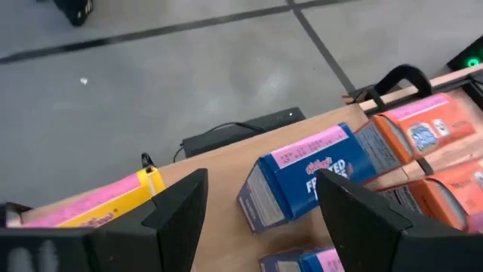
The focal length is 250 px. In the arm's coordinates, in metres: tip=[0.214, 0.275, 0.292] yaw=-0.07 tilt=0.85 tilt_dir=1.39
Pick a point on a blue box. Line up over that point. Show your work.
Blue box: pixel (277, 195)
Going straight down, the gripper lands at: (234, 230)
Error right in the image: about 0.016 m
Error up in the image: about 0.004 m
Image right, in the arm's axes = (cos(yaw), sin(yaw)) = (cos(-0.07), sin(-0.07)) = (0.998, -0.070)
Image up, in the arm's axes = (-sin(yaw), cos(yaw)) = (0.070, 0.998)
Move = error right * image right + error up * image up = 0.016 * (0.998, -0.070) + 0.004 * (0.070, 0.998) = (0.016, 0.003) m
Goal = tip + move = (0.214, 0.275) + (0.016, 0.003) = (0.230, 0.278) m
Distance to move = sqrt(0.016^2 + 0.003^2) = 0.016 m
Lined up to begin with (within 0.02 m)? 0.016 < 0.02, so yes
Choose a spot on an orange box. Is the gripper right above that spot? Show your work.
Orange box: pixel (404, 132)
Going straight down, the gripper lands at: (234, 230)
Error right in the image: about 0.107 m
Error up in the image: about 0.049 m
Image right, in the arm's axes = (cos(yaw), sin(yaw)) = (cos(-0.07), sin(-0.07)) = (0.998, -0.070)
Image up, in the arm's axes = (-sin(yaw), cos(yaw)) = (0.070, 0.998)
Move = error right * image right + error up * image up = 0.107 * (0.998, -0.070) + 0.049 * (0.070, 0.998) = (0.110, 0.041) m
Goal = tip + move = (0.214, 0.275) + (0.110, 0.041) = (0.324, 0.316) m
Distance to move = sqrt(0.110^2 + 0.041^2) = 0.117 m
Lined up (within 0.02 m)? 0.117 >= 0.02, so no
